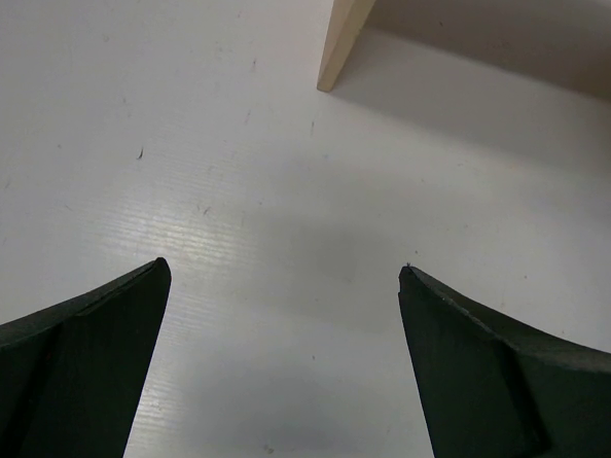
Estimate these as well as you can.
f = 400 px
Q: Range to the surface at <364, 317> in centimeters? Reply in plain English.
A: The surface at <364, 317> sits 37.8 cm from the camera.
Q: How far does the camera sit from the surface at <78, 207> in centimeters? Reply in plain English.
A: The surface at <78, 207> sits 34.6 cm from the camera.
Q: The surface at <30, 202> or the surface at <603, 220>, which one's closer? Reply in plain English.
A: The nearer to the camera, of the surface at <603, 220> and the surface at <30, 202>, is the surface at <30, 202>.
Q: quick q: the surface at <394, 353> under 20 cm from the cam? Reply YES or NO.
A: NO.
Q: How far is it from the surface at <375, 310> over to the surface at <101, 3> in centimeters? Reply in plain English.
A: Measured point to point, the surface at <375, 310> and the surface at <101, 3> are 39.8 cm apart.
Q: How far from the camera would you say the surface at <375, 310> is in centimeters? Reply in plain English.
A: The estimated depth of the surface at <375, 310> from the camera is 38.2 cm.
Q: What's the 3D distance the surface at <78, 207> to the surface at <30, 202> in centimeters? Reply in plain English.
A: The estimated distance from the surface at <30, 202> to the surface at <78, 207> is 3.9 cm.
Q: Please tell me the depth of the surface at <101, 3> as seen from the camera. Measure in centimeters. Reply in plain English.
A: The surface at <101, 3> sits 38.3 cm from the camera.
